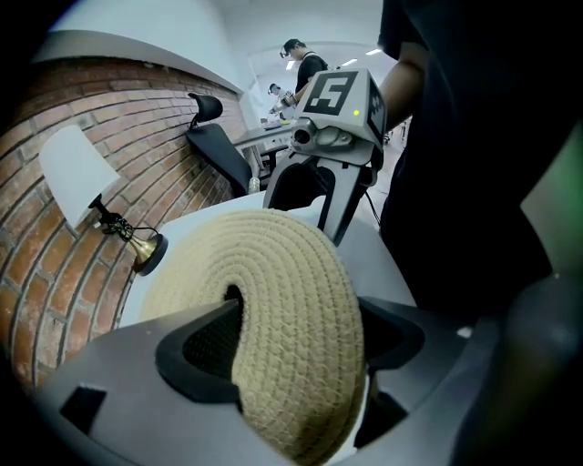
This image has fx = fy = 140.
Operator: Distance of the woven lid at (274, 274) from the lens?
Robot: 10.8 cm.
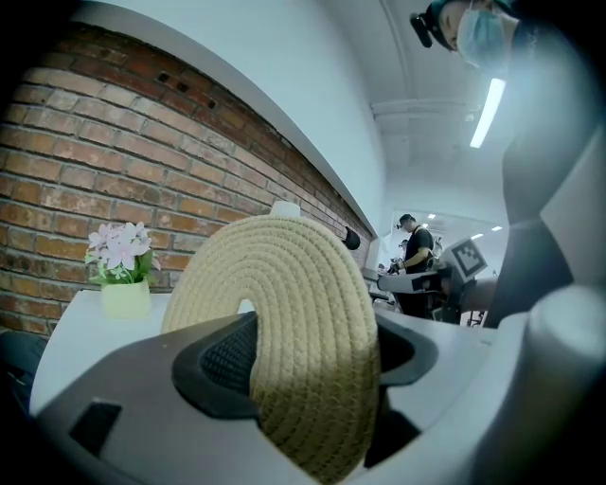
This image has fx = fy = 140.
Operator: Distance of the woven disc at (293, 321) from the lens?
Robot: 7.5 cm.
